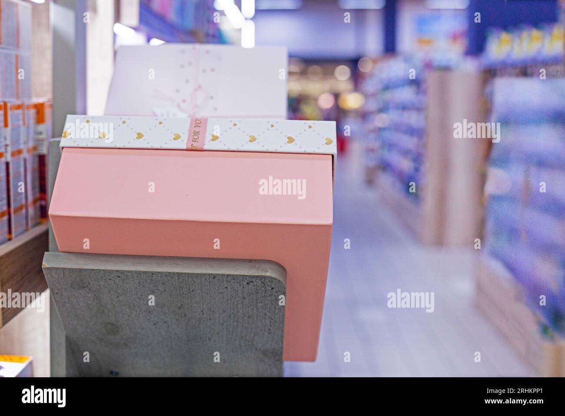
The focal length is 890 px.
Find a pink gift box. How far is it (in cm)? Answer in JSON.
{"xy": [207, 216], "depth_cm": 88.4}
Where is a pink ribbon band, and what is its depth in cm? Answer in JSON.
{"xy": [197, 134], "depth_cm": 92.0}
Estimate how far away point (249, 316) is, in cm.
96.4
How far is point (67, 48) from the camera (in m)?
1.124
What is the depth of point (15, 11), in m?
1.102
